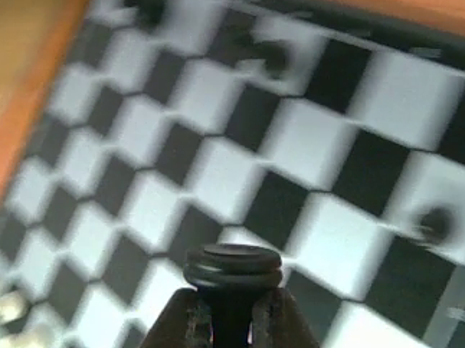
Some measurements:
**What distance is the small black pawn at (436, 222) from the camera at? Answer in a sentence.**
In camera coordinates, the small black pawn at (436, 222) has a depth of 20.2 centimetres.

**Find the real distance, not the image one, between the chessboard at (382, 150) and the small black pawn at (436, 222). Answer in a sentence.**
A straight line from the chessboard at (382, 150) to the small black pawn at (436, 222) would be 3.5 centimetres long.

